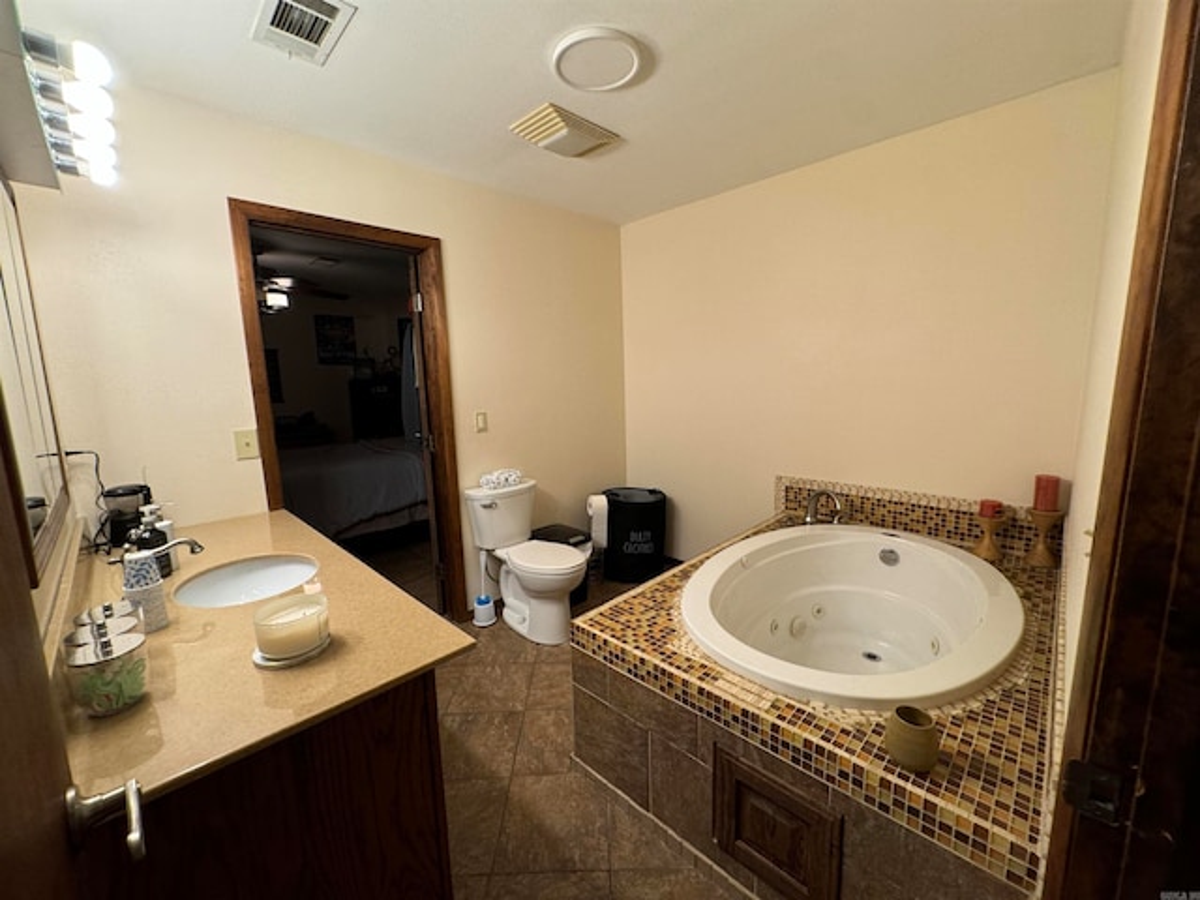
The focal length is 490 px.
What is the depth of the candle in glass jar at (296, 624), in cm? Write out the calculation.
Edges: (254, 628), (330, 628)
Physical size: about 14.8 cm
Size in the image = 330 - 254 = 76 px
Depth = focal length * physical size / size in the image = 490 * 14.8 / 76 = 95.4 cm
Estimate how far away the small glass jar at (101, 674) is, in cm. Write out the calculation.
Edges: (106, 637), (106, 716)
Physical size: about 12.8 cm
Size in the image = 716 - 637 = 79 px
Depth = focal length * physical size / size in the image = 490 * 12.8 / 79 = 79.4 cm
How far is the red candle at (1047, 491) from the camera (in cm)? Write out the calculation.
Edges: (1047, 474), (1047, 513)
Physical size: about 15.1 cm
Size in the image = 513 - 474 = 39 px
Depth = focal length * physical size / size in the image = 490 * 15.1 / 39 = 189.7 cm
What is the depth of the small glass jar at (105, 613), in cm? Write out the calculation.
Edges: (74, 620), (136, 609)
Physical size: about 12.1 cm
Size in the image = sqrt((136 - 74)^2 + (620 - 609)^2) = 63 px
Depth = focal length * physical size / size in the image = 490 * 12.1 / 63 = 94.1 cm
